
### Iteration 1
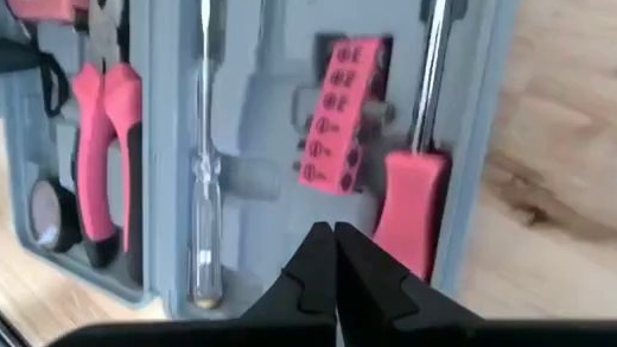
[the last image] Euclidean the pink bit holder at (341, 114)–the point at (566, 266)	8.8 cm

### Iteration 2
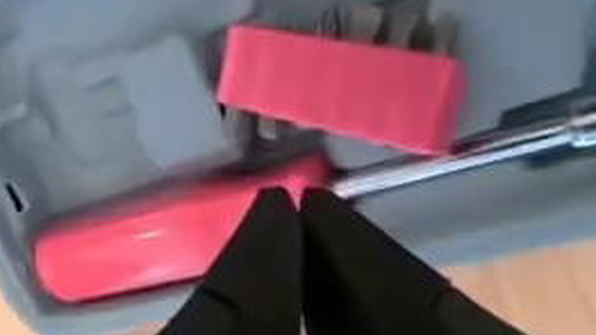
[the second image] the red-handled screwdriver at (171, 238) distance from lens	19.0 cm
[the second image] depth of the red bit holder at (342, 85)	15.0 cm
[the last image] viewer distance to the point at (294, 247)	8.7 cm
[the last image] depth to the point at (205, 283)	7.7 cm
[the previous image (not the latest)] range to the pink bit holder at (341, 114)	13.3 cm
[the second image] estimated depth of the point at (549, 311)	17.1 cm
